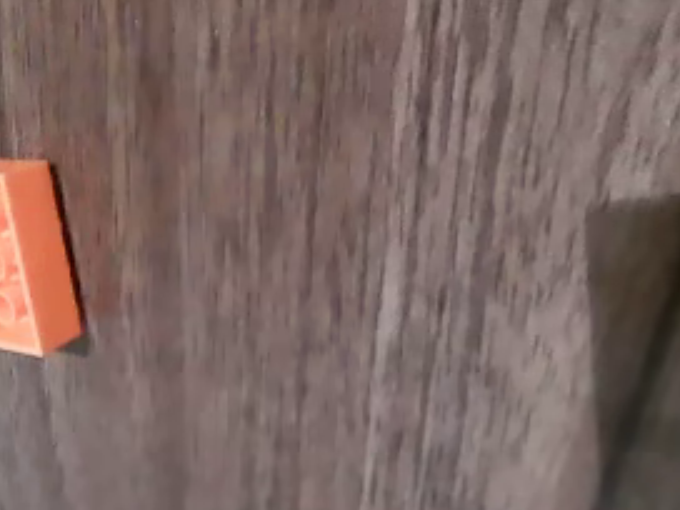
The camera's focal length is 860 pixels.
is the camera less than 77 mm away from the spot at pixel 541,441
True or false?
Answer:
False.
is the spot at pixel 661,456 further away than 200 mm from cam
True or false?
Answer:
False.
Is the camera closer to the spot at pixel 131,96 than to the spot at pixel 653,403? True or false?
Answer:
False.
Compute the depth of the spot at pixel 493,73 in camera coordinates. No need to be exact.
Answer:
113 mm.
